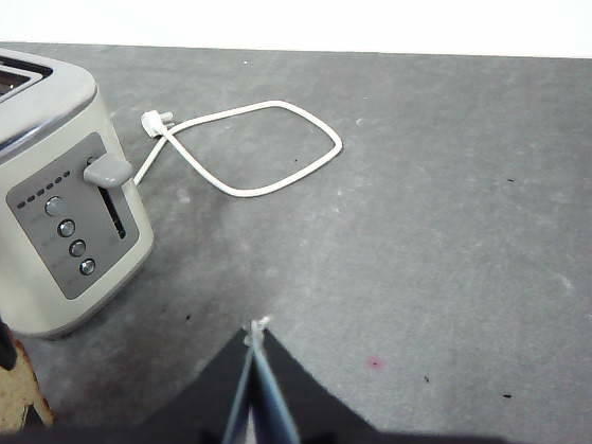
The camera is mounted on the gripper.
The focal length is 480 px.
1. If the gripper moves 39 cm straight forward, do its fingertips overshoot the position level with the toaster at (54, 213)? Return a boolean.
true
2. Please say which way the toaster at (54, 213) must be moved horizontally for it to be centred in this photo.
right
